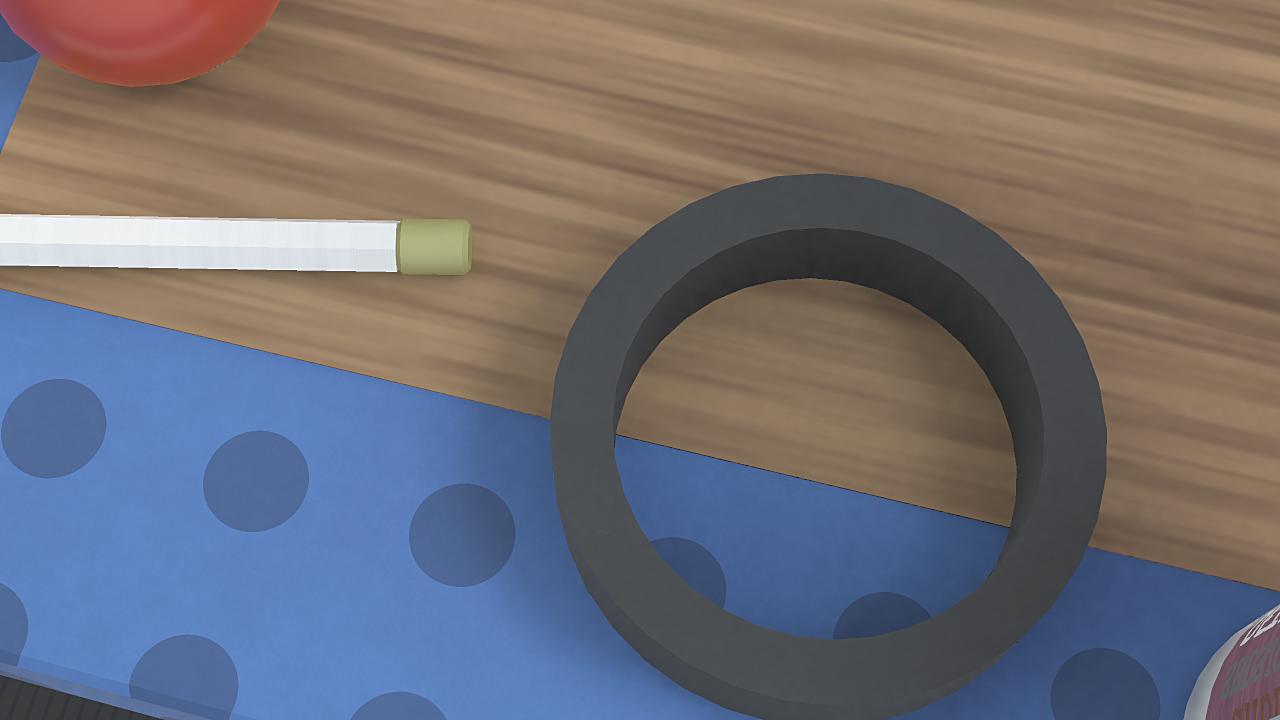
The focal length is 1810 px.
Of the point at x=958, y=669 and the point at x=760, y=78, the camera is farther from the point at x=760, y=78.
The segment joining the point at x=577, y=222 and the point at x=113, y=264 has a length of nine centimetres.
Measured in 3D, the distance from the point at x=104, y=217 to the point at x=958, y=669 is eighteen centimetres.
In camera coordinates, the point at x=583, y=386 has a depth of thirty-two centimetres.
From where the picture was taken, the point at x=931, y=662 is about thirty centimetres away.
